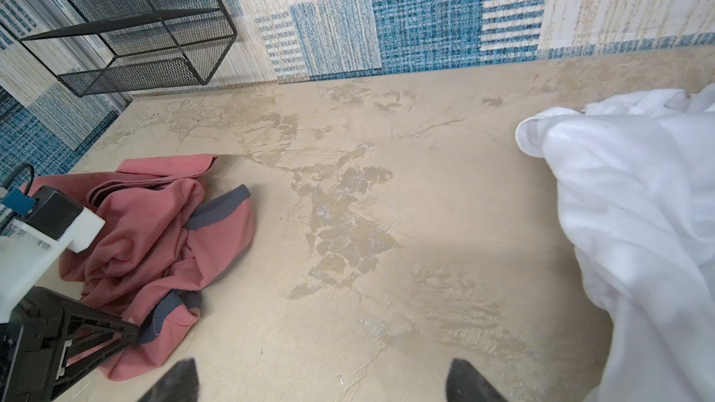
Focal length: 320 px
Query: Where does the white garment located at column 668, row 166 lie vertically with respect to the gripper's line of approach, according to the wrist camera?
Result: 1.2 cm up.
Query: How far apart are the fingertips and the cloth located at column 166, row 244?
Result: It measures 32.5 cm.
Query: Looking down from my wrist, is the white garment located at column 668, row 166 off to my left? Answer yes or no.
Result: No.
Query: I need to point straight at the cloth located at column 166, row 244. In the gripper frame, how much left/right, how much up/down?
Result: Move 17.3 cm left and 12.0 cm down.
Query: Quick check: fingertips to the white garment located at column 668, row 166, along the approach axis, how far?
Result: The white garment located at column 668, row 166: 13.0 cm.
